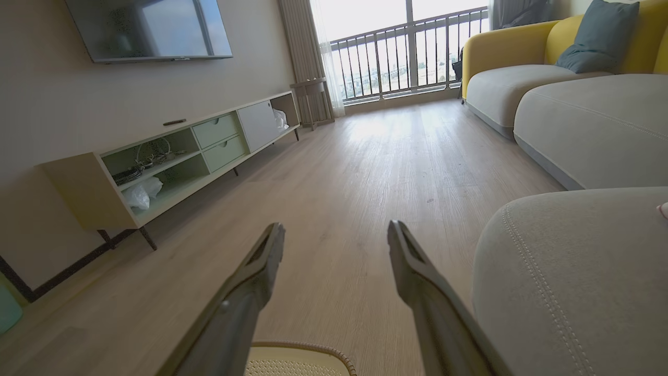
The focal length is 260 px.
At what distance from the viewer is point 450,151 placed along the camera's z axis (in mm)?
1624

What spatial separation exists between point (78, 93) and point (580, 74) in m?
2.564

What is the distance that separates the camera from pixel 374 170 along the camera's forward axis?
1584 mm

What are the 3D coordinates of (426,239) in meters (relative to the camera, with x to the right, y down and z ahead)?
(0.330, 0.178, 0.915)

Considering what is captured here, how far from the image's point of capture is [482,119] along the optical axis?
6.452ft

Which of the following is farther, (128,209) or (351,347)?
(128,209)

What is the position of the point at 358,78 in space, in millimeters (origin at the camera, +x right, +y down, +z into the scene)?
(360, -1549, 3621)

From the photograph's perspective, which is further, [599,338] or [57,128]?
[57,128]

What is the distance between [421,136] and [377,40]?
2.043m

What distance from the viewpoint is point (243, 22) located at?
2523 millimetres

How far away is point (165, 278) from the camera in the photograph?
3.379 ft

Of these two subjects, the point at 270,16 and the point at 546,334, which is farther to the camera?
the point at 270,16

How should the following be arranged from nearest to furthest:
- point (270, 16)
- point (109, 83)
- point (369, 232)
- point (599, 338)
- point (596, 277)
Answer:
1. point (599, 338)
2. point (596, 277)
3. point (369, 232)
4. point (109, 83)
5. point (270, 16)

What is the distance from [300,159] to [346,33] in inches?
88.75

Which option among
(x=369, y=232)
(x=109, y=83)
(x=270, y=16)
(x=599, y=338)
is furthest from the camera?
(x=270, y=16)

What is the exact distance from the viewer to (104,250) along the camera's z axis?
1.334 m

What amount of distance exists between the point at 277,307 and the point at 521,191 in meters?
1.048

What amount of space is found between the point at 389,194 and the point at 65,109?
1628mm

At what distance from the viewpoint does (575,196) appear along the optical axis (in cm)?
39.2

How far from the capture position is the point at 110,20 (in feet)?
4.389

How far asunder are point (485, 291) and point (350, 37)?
3672 mm

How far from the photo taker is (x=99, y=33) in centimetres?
128.6

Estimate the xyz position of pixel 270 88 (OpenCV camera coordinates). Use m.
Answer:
(-0.710, -1.132, 2.906)
